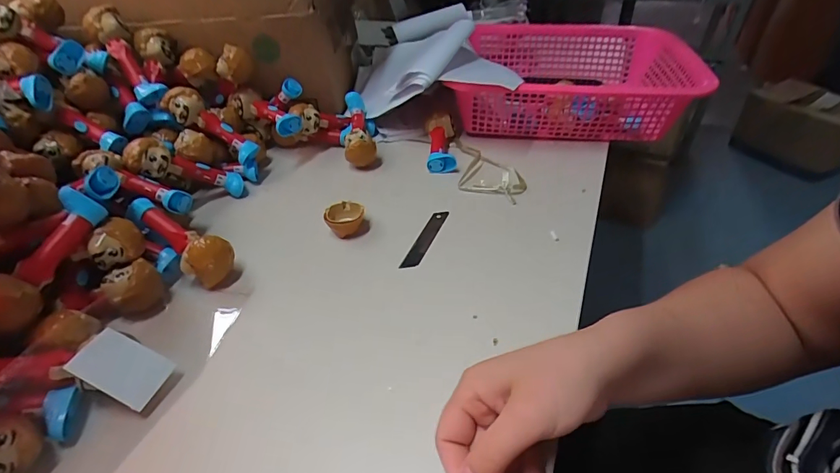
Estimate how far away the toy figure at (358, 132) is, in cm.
59.7
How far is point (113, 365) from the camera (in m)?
0.321
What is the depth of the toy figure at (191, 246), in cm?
43.3
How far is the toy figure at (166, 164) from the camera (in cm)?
50.9
